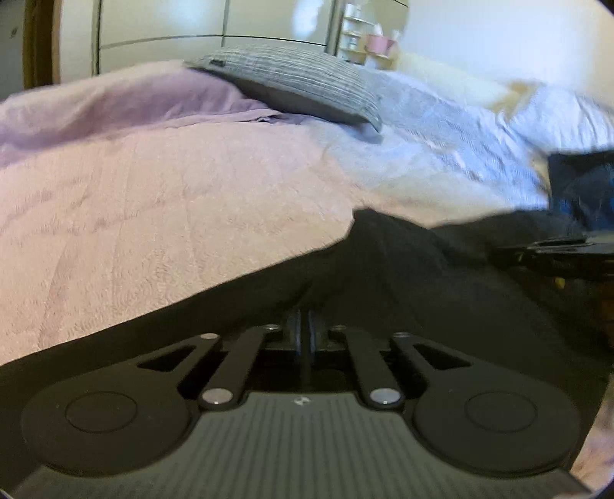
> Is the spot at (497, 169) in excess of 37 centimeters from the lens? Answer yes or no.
Yes.
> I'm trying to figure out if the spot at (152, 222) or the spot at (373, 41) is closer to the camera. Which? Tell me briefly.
The closer one is the spot at (152, 222).
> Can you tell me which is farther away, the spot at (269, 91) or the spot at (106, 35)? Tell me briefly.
The spot at (106, 35) is more distant.
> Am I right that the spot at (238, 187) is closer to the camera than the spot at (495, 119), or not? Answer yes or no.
Yes.
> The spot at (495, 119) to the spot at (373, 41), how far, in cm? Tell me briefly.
Straight line: 121.6 centimeters.
